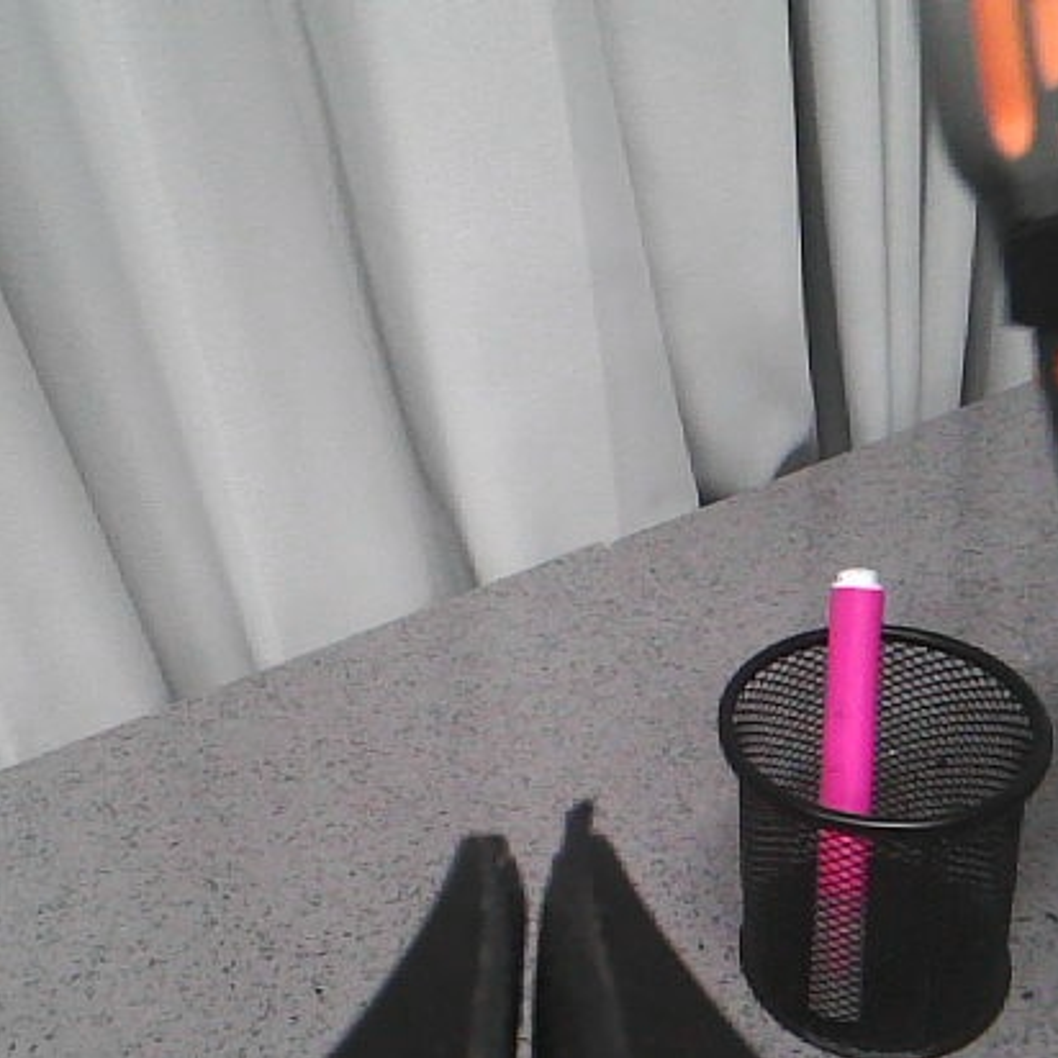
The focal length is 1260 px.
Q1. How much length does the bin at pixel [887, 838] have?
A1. Approx. 4.9 inches

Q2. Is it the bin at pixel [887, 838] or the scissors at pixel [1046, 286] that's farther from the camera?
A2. The bin

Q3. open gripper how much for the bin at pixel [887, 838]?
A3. Approx. 2.9 inches

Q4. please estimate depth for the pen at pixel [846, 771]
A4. Approx. 13.6 inches

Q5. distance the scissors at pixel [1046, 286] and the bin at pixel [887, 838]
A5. Approx. 5.5 inches

